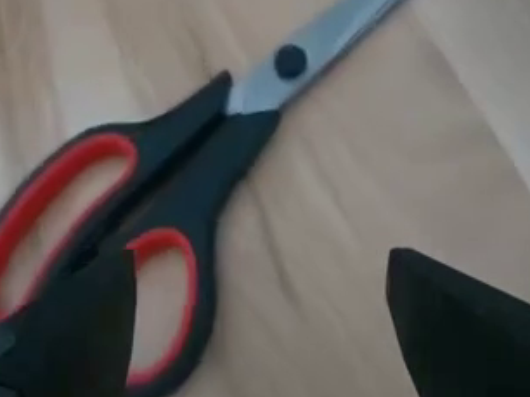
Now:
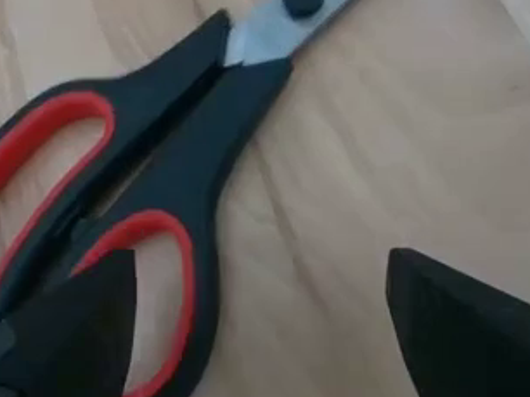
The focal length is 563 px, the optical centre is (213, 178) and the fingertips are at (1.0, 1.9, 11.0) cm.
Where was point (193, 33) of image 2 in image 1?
[201, 89]
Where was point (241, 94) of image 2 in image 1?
[239, 137]
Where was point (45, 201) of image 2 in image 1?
[78, 221]
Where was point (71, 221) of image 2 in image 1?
[99, 236]
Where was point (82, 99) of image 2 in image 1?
[110, 139]
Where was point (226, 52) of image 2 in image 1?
[227, 104]
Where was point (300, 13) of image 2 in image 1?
[287, 73]
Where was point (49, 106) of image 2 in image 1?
[83, 145]
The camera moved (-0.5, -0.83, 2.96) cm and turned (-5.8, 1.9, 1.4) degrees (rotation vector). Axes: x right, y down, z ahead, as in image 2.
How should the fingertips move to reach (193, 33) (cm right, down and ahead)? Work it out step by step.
Match in image 1: (201, 89)
Lens distortion: small
Without the rotation = (201, 89) rotated by (5.8, -1.9, -1.4) degrees = (179, 30)
Shift in x = 179 − 193 = -14 px
Pixels from centre = 179 − 213 = -34 px
Depth = (focal length × move right − pixels from centre × move ahead) / shift = (563 × (-0.5) − (-34) × 2.96) / (-14) = (-281.5 − (-100.64)) / (-14) = -180.86 / (-14) = 12.9 cm
Right of the camera = (x − centre x) × depth / focal length = (193 − 213) × 12.9 / 563 = -0.5 cm
Down from the camera = (y − centre y) × depth / focal length = (33 − 178) × 12.9 / 563 = -3.3 cm
Offset = (right, down, depth) − fingertips = (-0.5, -3.3, 12.9) − (1.0, 1.9, 11.0) = (-1.5, -5.2, 1.9) cm
If I closed now, would that point be between the fingertips? no
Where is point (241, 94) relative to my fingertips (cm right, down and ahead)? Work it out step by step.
Match in image 1: (239, 137)
Lens distortion: small
Without the rotation = (239, 137) rotated by (5.8, -1.9, -1.4) degrees = (219, 79)
Shift in x = 219 − 241 = -22 px
Pixels from centre = 219 − 213 = 6 px
Depth = (focal length × move right − pixels from centre × move ahead) / shift = (563 × (-0.5) − 6 × 2.96) / (-22) = (-281.5 − 17.76) / (-22) = -299.26 / (-22) = 13.6 cm
Right of the camera = (x − centre x) × depth / focal length = (241 − 213) × 13.6 / 563 = 0.7 cm
Down from the camera = (y − centre y) × depth / focal length = (94 − 178) × 13.6 / 563 = -2.0 cm
Offset = (right, down, depth) − fingertips = (0.7, -2.0, 13.6) − (1.0, 1.9, 11.0) = (-0.3, -3.9, 2.6) cm
If I closed now, would that point be between the fingertips? no
